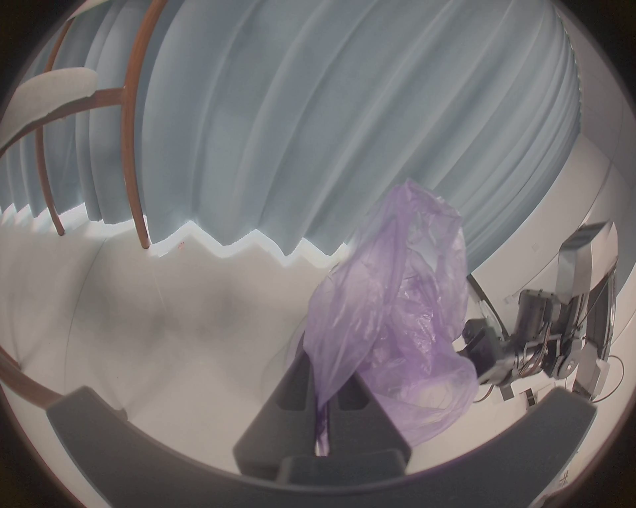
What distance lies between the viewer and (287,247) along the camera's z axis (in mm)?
553

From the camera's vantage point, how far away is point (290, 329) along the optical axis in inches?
17.17

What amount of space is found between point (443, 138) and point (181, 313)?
90.5 cm

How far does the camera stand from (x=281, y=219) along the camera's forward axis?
1.679 ft

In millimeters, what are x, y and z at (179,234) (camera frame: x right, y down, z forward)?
(-424, -62, 434)

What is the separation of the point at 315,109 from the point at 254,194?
25.8 cm

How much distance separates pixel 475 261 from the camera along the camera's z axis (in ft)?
4.37

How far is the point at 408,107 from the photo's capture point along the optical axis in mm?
325

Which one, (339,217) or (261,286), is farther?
(339,217)

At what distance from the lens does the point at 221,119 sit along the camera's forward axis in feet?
0.88

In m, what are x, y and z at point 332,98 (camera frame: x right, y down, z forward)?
(0.032, -0.347, 0.295)

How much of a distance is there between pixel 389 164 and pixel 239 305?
558 millimetres

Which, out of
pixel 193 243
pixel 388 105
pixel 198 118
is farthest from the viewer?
pixel 193 243

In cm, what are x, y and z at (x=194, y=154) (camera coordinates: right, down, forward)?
(-28.8, -23.2, 30.8)

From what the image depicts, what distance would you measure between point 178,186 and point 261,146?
0.23 meters

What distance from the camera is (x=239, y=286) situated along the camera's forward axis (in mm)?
443

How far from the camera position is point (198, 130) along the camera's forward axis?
0.881 feet

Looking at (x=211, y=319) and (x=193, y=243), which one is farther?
(x=193, y=243)

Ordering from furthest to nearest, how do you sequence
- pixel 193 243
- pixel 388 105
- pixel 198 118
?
pixel 193 243 > pixel 388 105 > pixel 198 118

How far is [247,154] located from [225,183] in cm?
9.6

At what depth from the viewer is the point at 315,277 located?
609 millimetres

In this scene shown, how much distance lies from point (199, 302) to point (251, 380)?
0.720ft

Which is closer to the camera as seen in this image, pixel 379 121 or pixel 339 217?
pixel 379 121
